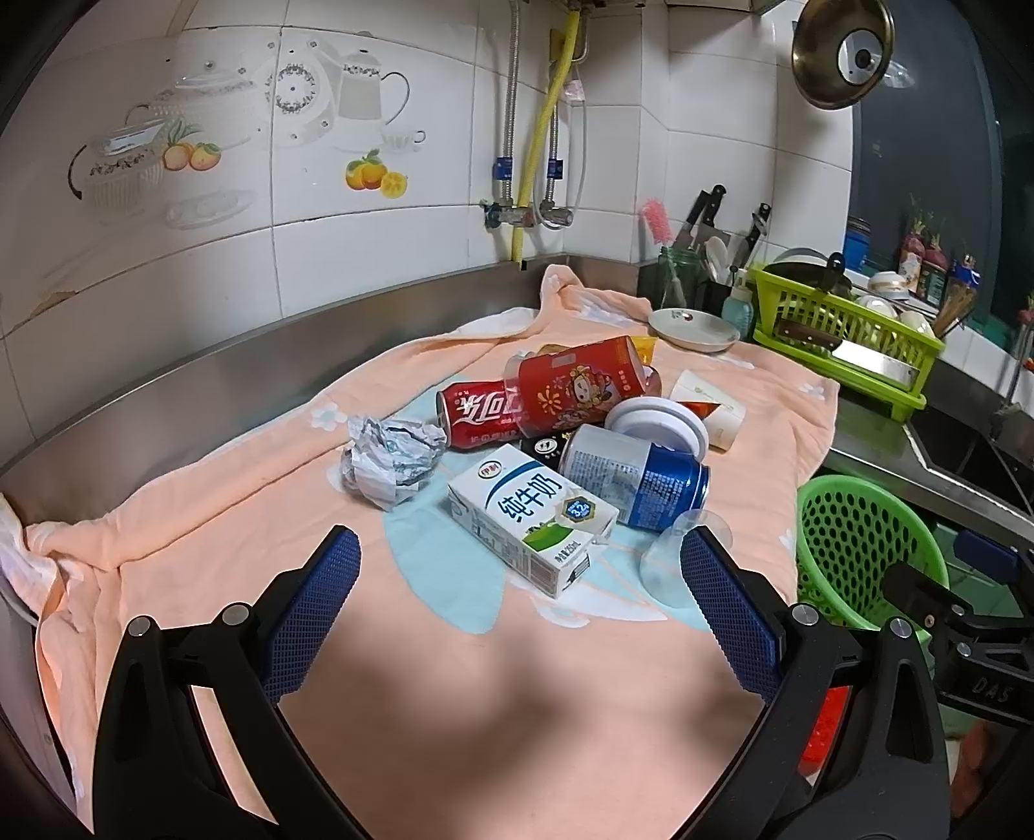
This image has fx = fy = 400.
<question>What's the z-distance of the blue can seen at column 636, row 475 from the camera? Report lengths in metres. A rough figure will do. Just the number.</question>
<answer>0.27</answer>
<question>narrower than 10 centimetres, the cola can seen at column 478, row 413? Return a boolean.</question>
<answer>true</answer>
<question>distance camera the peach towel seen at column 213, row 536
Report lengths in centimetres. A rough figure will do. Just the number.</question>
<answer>25</answer>
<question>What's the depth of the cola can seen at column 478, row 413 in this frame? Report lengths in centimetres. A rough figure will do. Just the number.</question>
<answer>35</answer>
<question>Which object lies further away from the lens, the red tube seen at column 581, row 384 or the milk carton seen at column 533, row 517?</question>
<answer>red tube</answer>
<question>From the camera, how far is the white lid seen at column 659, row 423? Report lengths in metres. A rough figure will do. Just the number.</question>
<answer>0.30</answer>
